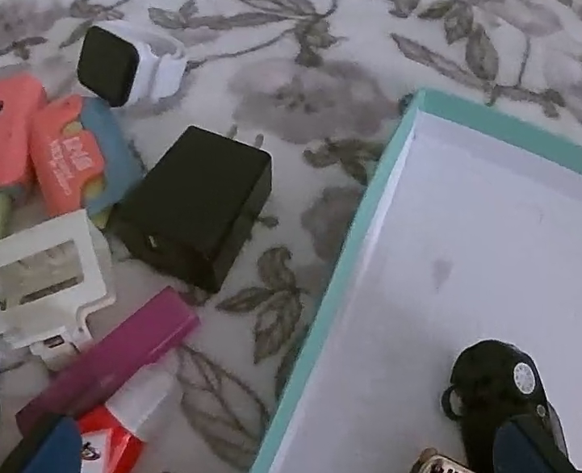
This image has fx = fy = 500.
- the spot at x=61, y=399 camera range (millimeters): 158
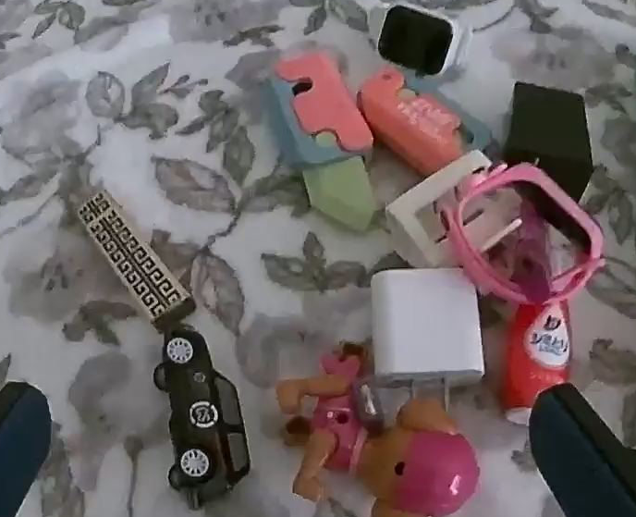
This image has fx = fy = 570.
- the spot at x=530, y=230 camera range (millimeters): 211
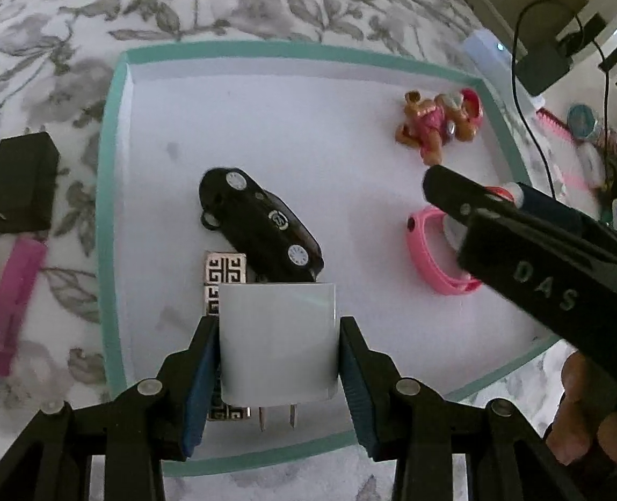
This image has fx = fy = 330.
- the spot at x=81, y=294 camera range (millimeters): 143
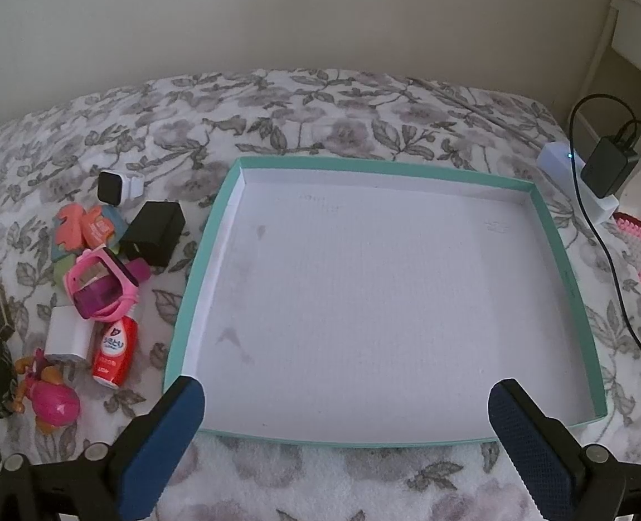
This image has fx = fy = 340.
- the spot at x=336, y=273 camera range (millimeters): 261
